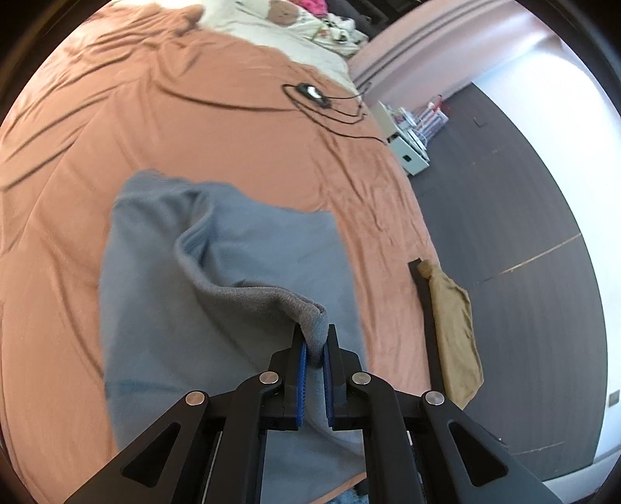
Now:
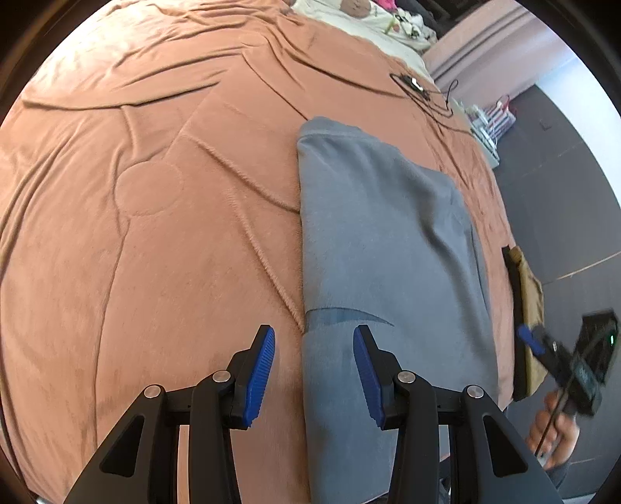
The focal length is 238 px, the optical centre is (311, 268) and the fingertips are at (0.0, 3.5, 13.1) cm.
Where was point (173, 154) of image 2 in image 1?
[22, 244]
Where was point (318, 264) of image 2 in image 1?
[104, 342]
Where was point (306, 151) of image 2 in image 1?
[113, 219]
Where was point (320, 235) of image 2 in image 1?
[106, 315]
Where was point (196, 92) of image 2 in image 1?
[54, 160]
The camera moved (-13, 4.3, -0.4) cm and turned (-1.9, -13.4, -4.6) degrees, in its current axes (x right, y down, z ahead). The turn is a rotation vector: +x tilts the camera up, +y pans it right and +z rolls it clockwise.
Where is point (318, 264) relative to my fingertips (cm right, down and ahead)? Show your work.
Match in image 1: (104, 342)
Lens distortion: too large to triangulate
Depth ≈ 16.0 cm
Right of the camera = (x − centre x) × depth / focal length = (318 − 311) × 16.0 / 238 = 0.5 cm
Down from the camera = (y − centre y) × depth / focal length = (264 − 268) × 16.0 / 238 = -0.3 cm
From the fingertips = (right, down, depth) − fingertips = (0.5, -0.3, 16.0) − (0.0, 3.5, 13.1) = (0.5, -3.8, 2.9) cm
Is that point where the fingertips would close? no
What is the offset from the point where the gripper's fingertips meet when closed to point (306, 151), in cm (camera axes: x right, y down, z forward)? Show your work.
Match in image 1: (113, 219)
Lens distortion: too large to triangulate
Depth ≈ 19.7 cm
Right of the camera ≈ -0.5 cm
Down from the camera ≈ -10.6 cm
From the fingertips = (right, down, depth) − fingertips = (-0.5, -10.6, 19.7) − (0.0, 3.5, 13.1) = (-0.5, -14.1, 6.6) cm
Is that point where the fingertips would close? no
